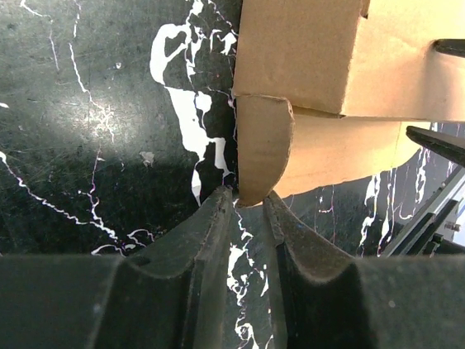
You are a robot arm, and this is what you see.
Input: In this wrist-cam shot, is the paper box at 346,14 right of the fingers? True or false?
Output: true
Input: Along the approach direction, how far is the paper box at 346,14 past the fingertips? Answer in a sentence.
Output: The approach-axis offset between the TCP and the paper box at 346,14 is 23 mm.
